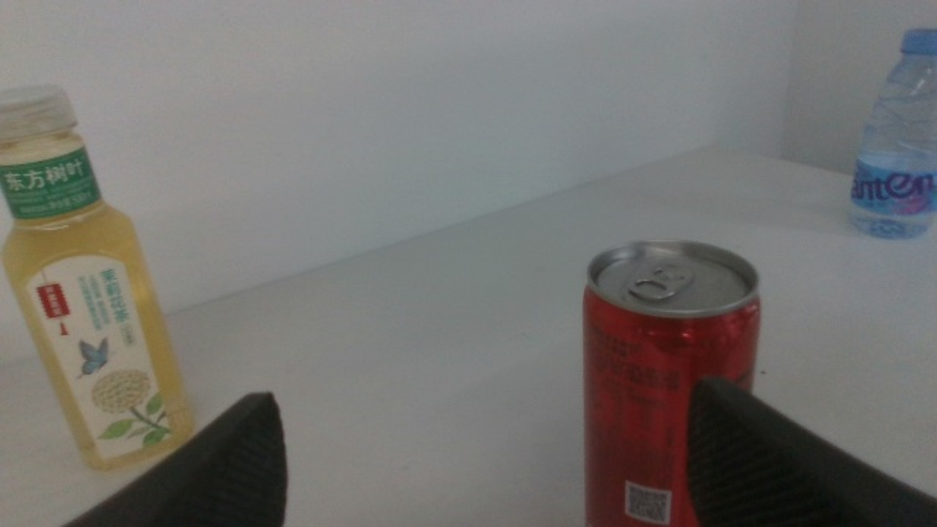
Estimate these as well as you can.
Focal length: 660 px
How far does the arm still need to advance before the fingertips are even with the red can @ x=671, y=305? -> Around 3.4 in.
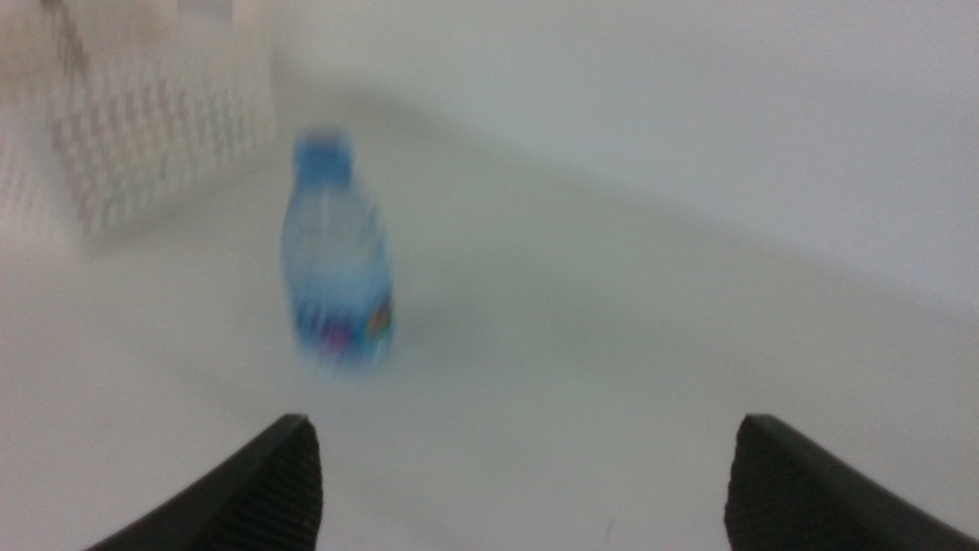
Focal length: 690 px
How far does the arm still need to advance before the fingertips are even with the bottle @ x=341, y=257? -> Around 10.6 in.
